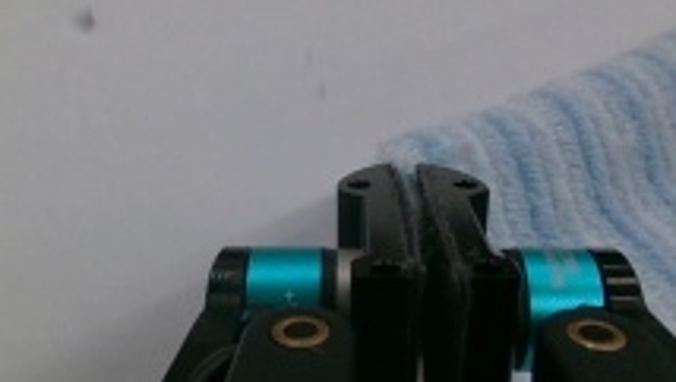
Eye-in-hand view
1. Please tell me the depth of the surface at (472, 260) as seen from the camera.
The camera sees the surface at (472, 260) at a depth of 0.081 m.
2. Please tell me the depth of the surface at (108, 222) as seen from the camera.
The camera sees the surface at (108, 222) at a depth of 0.133 m.
3. Please tell me the depth of the surface at (23, 74) as seen from the camera.
The camera sees the surface at (23, 74) at a depth of 0.151 m.
4. Please tell me the depth of the surface at (604, 380) as seen from the camera.
The camera sees the surface at (604, 380) at a depth of 0.064 m.
5. Please tell me the depth of the surface at (630, 358) as seen from the camera.
The camera sees the surface at (630, 358) at a depth of 0.067 m.
